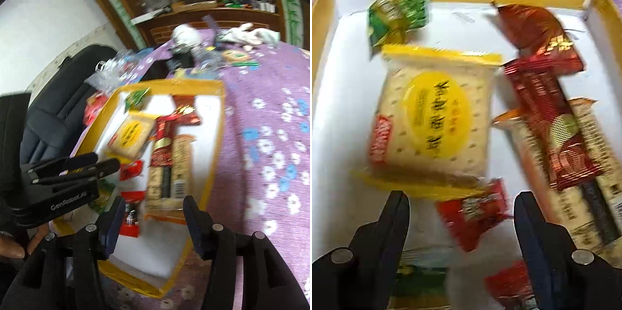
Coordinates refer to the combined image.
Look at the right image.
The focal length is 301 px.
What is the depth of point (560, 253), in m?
0.080
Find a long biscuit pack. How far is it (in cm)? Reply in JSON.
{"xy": [574, 212], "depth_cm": 15.2}
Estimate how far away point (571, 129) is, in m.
0.163
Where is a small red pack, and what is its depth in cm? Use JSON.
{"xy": [475, 215], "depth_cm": 15.6}
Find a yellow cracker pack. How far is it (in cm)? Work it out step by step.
Pixel: (433, 116)
Edges: (375, 114), (488, 129)
Apparent span = √((488 - 375)² + (129 - 114)²) = 114 px
Physical span ≈ 6.7 cm
Distance = focal length × physical span / apparent span = 301 × 6.7 / 114 = 17.7 cm
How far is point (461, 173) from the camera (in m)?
0.161
